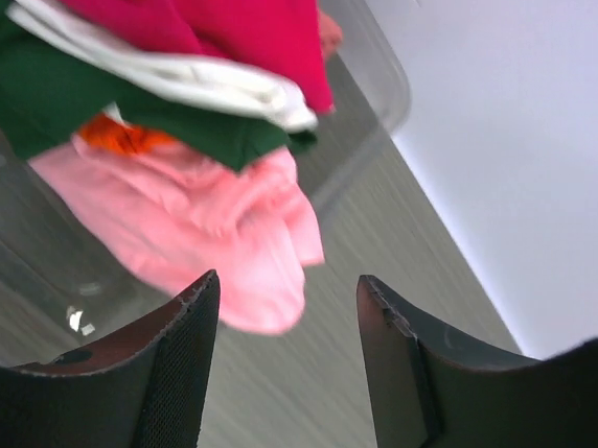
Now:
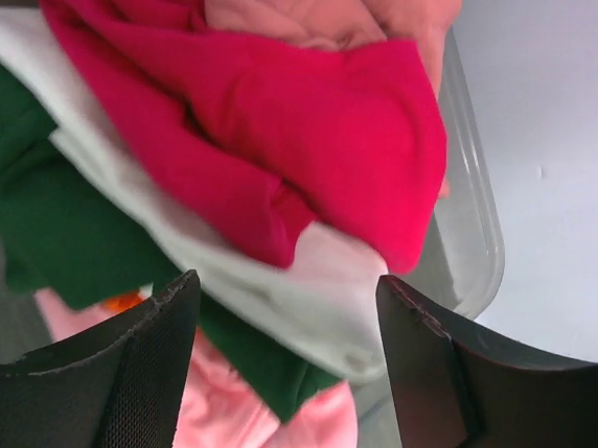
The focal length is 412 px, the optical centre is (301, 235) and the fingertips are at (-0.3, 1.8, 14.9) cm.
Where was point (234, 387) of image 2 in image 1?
[208, 178]
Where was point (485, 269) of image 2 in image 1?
[395, 91]
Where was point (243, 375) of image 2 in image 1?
[211, 157]
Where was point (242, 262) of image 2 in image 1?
[174, 58]
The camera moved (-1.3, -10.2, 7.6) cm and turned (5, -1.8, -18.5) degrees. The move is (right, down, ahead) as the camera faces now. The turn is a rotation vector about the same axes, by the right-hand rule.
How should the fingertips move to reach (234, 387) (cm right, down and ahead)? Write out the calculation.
In image 1: (208, 178)
Lens distortion: small
Corrected for the turn = (208, 178) rotated by (-5, 1.8, 18.5) degrees = (239, 190)
Shift in y = 190 - 387 = -197 px
Pixels from centre = 190 - 235 = -45 px
Depth = (focal length · move down - pixels from centre · move ahead) / shift = (412 · (-10.2) - (-45) · 7.6) / (-197) = (-4202.4 - (-342)) / (-197) = -3860.4 / (-197) = 19.6 cm
Right of the camera = (x - centre x) · depth / focal length = (234 - 301) · 19.6 / 412 = -3.2 cm
Down from the camera = (y - centre y) · depth / focal length = (387 - 235) · 19.6 / 412 = 7.2 cm
Offset = (right, down, depth) - fingertips = (-3.2, 7.2, 19.6) - (-0.3, 1.8, 14.9) = (-2.9, 5.4, 4.7) cm
If I closed now, would that point be between the fingertips? no
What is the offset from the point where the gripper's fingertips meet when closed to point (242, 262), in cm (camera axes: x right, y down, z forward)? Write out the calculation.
In image 1: (174, 58)
Lens distortion: small
Corrected for the turn = (174, 58) rotated by (-5, 1.8, 18.5) degrees = (246, 72)
Shift in y = 72 - 262 = -190 px
Pixels from centre = 72 - 235 = -163 px
Depth = (focal length · move down - pixels from centre · move ahead) / shift = (412 · (-10.2) - (-163) · 7.6) / (-190) = (-4202.4 - (-1238.8)) / (-190) = -2963.6 / (-190) = 15.6 cm
Right of the camera = (x - centre x) · depth / focal length = (242 - 301) · 15.6 / 412 = -2.2 cm
Down from the camera = (y - centre y) · depth / focal length = (262 - 235) · 15.6 / 412 = 1.0 cm
Offset = (right, down, depth) - fingertips = (-2.2, 1.0, 15.6) - (-0.3, 1.8, 14.9) = (-1.9, -0.8, 0.7) cm
If I closed now, would that point be between the fingertips? maybe
